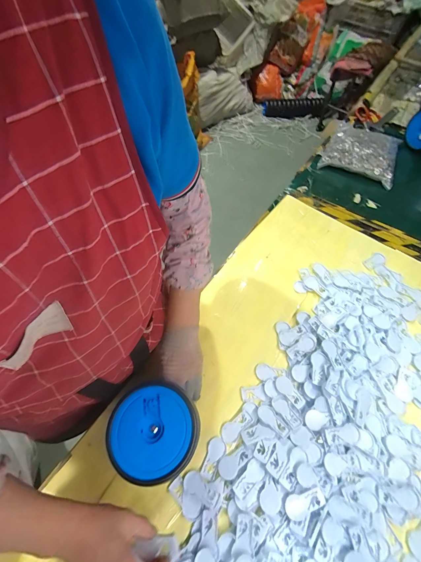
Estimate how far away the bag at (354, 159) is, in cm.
88.1
